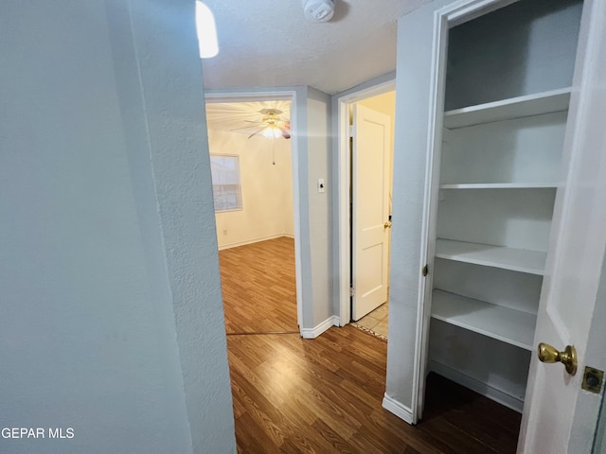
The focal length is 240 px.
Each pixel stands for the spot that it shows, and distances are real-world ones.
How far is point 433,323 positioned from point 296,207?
1.34 meters

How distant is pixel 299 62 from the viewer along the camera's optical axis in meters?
1.50

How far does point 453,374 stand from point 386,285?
1078 millimetres

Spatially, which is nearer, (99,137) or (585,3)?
(99,137)

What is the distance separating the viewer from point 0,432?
1.56 feet

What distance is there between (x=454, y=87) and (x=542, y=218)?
855mm

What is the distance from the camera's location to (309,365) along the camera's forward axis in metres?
1.85

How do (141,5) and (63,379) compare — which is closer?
(141,5)

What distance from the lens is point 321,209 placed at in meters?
2.09

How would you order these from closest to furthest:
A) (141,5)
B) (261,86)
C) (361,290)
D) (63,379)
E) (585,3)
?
1. (141,5)
2. (63,379)
3. (585,3)
4. (261,86)
5. (361,290)

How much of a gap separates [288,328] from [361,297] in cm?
78

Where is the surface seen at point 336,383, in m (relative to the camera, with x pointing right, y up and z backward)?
(0.24, -1.10, -1.67)

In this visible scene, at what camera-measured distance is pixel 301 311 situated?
2.15 m

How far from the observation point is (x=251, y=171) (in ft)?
17.6

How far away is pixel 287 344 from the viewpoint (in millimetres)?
2098

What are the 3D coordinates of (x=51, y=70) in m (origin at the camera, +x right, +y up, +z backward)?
(-0.46, 0.29, -0.43)

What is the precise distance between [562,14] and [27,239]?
206 cm

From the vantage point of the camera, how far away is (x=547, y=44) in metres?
1.12

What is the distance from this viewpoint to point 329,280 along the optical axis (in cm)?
225

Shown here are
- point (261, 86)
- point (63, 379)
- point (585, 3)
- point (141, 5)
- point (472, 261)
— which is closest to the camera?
point (141, 5)

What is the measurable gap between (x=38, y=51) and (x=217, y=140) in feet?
15.0

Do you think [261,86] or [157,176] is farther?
[261,86]

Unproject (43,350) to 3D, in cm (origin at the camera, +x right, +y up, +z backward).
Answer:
(-54, -26, -49)
